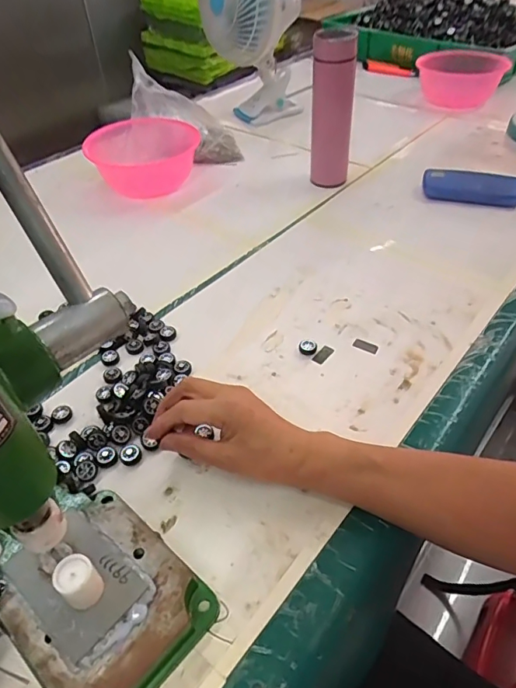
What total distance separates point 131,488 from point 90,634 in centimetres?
13.1

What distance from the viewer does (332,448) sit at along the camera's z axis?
16.07 inches

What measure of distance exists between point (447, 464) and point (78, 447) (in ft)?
1.09

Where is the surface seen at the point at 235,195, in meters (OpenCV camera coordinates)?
(-0.039, -0.251, 0.821)

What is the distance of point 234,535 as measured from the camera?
40.7 cm

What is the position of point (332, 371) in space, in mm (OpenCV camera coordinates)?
(81, 30, 529)

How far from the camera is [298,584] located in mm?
376

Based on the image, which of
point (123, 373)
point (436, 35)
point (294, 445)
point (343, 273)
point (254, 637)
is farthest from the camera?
point (436, 35)

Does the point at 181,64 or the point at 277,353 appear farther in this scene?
the point at 181,64

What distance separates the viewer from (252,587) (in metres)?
0.38

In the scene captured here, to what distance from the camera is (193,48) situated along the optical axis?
1.96 metres

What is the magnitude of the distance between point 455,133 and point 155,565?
3.334 ft

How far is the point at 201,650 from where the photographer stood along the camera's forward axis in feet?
1.14

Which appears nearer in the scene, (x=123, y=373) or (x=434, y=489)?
(x=434, y=489)

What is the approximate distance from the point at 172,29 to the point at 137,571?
7.383 ft

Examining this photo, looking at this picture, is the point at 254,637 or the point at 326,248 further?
the point at 326,248

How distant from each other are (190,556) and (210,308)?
0.29 metres

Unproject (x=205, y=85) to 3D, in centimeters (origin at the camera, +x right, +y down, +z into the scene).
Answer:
(-22.7, -112.1, 210.9)

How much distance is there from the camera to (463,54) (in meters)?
1.14

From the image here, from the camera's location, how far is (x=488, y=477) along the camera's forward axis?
14.54 inches

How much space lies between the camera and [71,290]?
0.25 metres

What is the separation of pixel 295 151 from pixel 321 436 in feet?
2.20

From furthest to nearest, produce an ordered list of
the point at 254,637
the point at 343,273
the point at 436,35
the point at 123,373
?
the point at 436,35 → the point at 343,273 → the point at 123,373 → the point at 254,637
